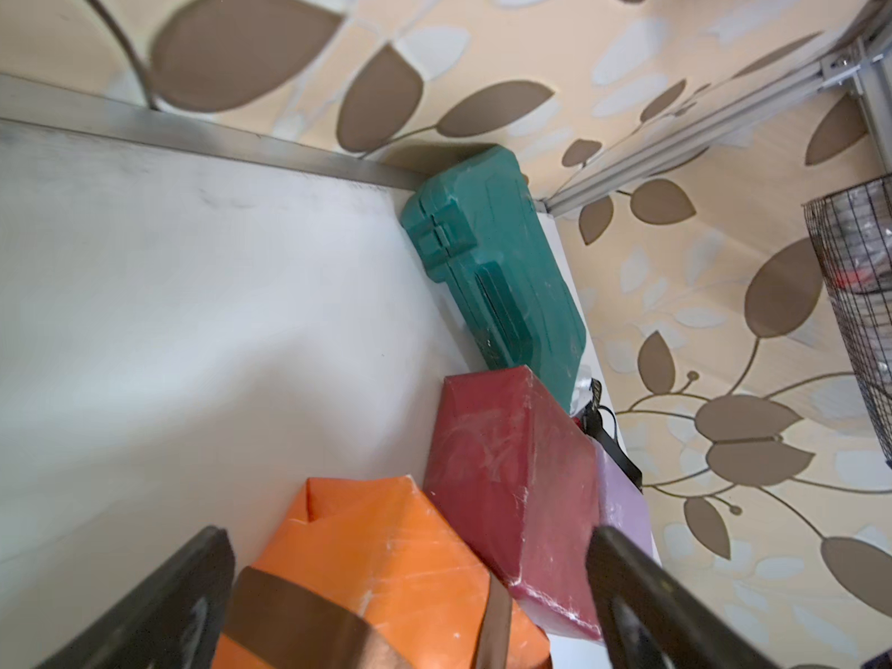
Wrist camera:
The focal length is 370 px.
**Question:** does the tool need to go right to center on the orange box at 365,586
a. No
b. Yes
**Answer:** a

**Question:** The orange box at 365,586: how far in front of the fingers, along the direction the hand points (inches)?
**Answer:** 0.5 in

